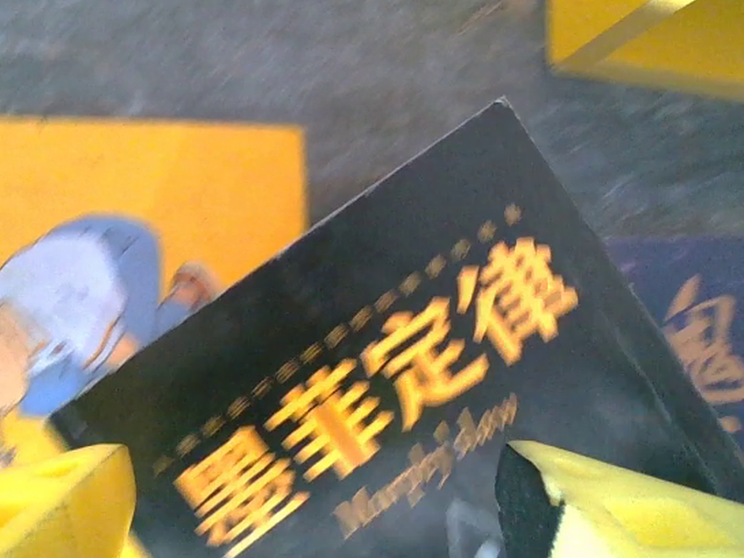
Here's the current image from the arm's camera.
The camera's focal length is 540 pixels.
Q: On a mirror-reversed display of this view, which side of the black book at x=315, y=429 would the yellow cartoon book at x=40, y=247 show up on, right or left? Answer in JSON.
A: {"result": "right"}
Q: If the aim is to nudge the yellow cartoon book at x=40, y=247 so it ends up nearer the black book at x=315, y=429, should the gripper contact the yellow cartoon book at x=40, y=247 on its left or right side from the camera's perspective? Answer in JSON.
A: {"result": "left"}
